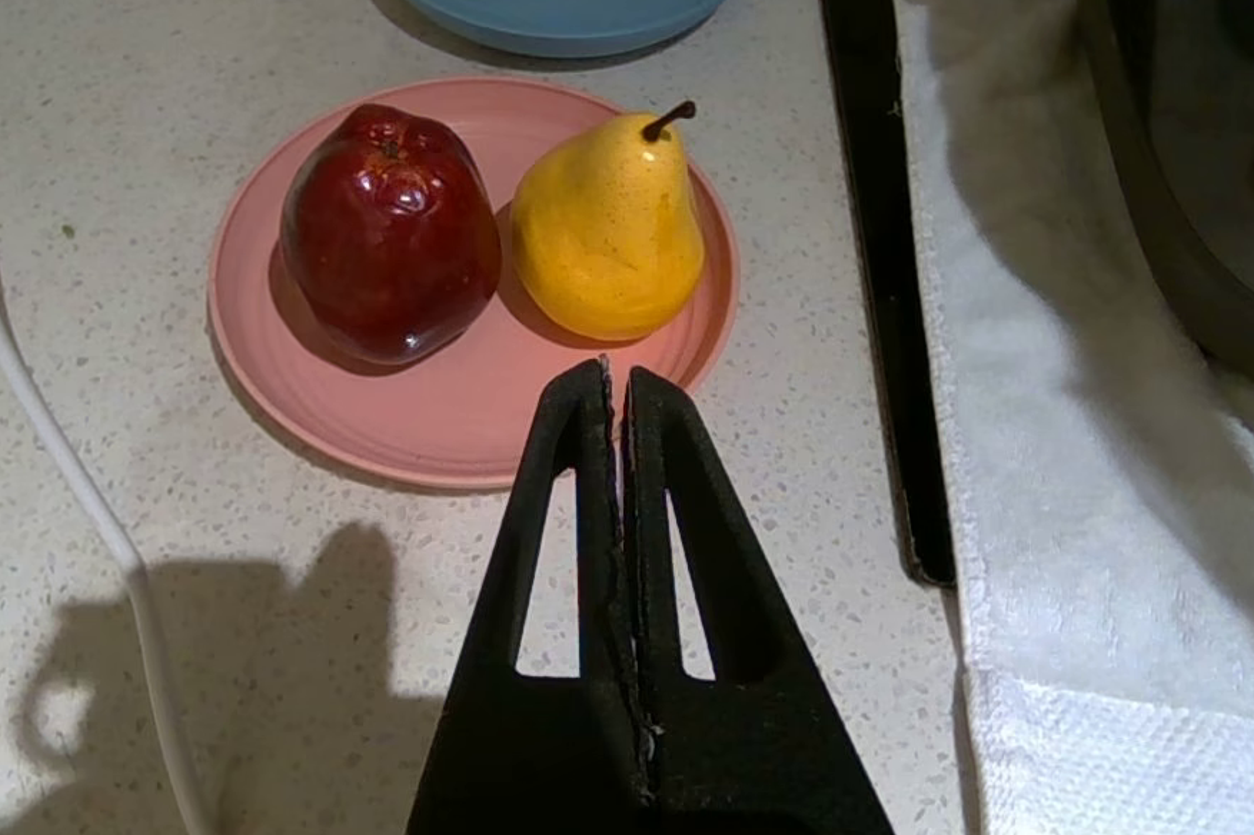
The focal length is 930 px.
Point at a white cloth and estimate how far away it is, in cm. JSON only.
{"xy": [1188, 522], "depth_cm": 31.9}
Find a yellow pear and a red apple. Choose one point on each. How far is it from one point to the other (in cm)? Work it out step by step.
Yellow pear: pixel (604, 208), depth ≈ 30.2 cm
Red apple: pixel (388, 210), depth ≈ 28.9 cm
Gap across the image ≈ 6.8 cm
Depth gap = 30.2 − 28.9 = 1.3 cm
Total distance = √(gap across the image² + depth gap²) = √(6.8² + 1.3²) = 6.9 cm
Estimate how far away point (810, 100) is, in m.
0.44
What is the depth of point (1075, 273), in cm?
37.3
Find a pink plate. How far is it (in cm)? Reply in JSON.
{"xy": [426, 425], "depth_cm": 34.3}
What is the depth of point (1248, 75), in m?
0.30
